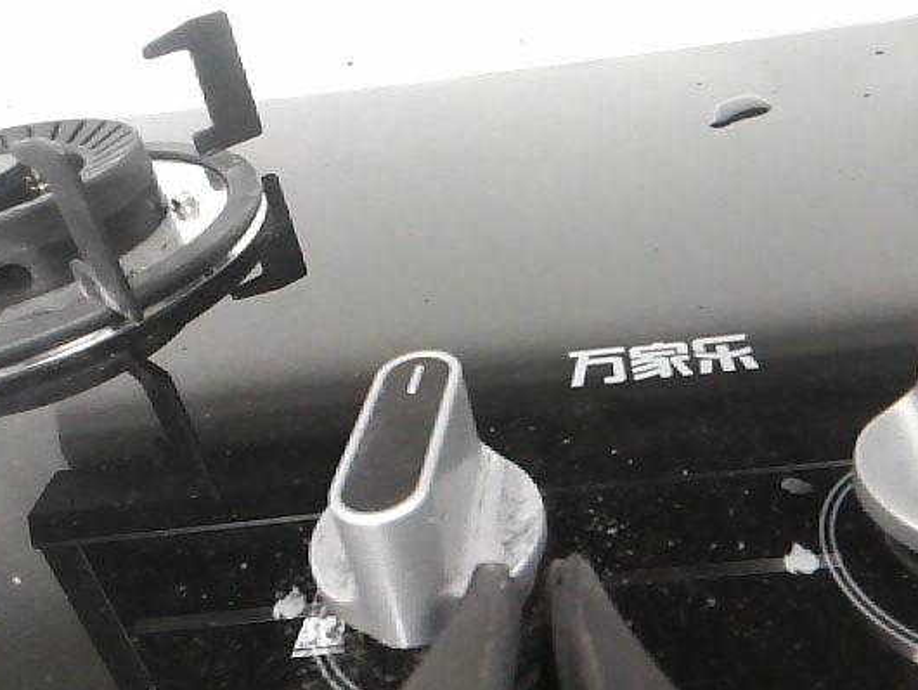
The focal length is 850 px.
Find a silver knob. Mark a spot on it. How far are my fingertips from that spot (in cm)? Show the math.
Where the fingertips would meet: pixel (531, 624), depth: about 11.6 cm
Silver knob: pixel (414, 494), depth: about 12.7 cm
Forward = object depth - fingertip depth = 12.7 - 11.6 = 1.1 cm
Right of the fingertips: about -1.7 cm
Down from the fingertips: about -1.6 cm
Straight-line distance = sqrt(forward^2 + right^2 + down^2) = sqrt(1.1^2 + (-1.7)^2 + (-1.6)^2) = 2.6 cm
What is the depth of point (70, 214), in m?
0.259
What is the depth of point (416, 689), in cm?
8.0
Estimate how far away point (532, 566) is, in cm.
14.5
